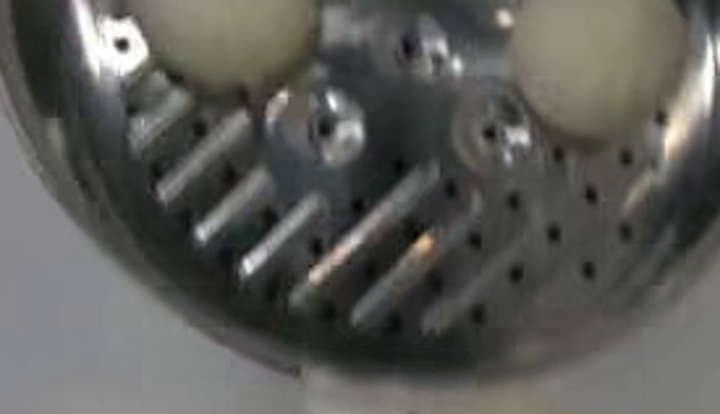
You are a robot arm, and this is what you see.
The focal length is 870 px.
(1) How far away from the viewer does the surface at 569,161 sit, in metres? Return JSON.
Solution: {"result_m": 0.378}
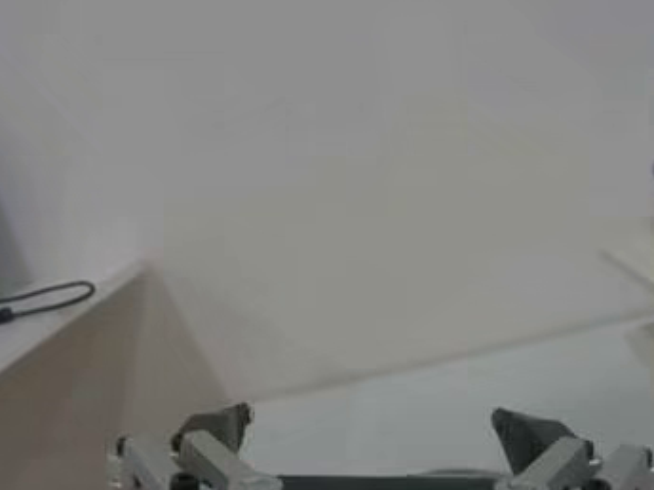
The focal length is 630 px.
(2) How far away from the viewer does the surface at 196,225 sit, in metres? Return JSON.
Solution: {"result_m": 0.708}
